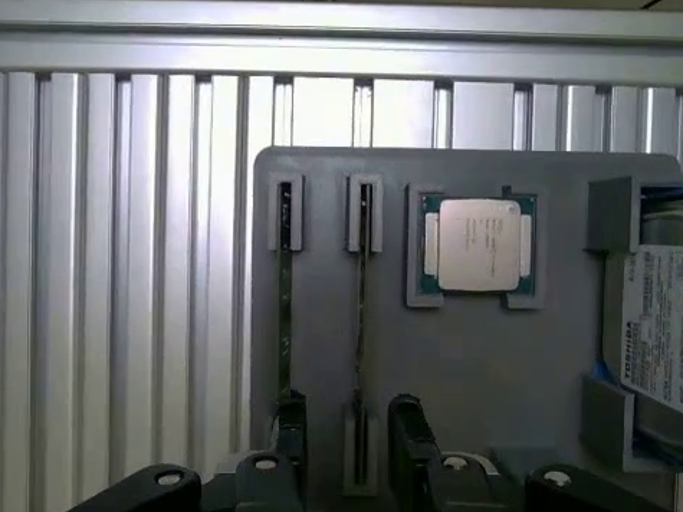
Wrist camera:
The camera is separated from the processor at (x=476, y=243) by 26 cm.
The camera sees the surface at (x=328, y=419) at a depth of 27 cm.
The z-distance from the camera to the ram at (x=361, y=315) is 27 cm.
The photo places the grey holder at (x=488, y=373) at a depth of 28 cm.
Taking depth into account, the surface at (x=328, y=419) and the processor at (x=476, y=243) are 11 cm apart.
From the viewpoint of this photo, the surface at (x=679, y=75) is 29 cm away.
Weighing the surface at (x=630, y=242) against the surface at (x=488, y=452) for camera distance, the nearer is the surface at (x=630, y=242).
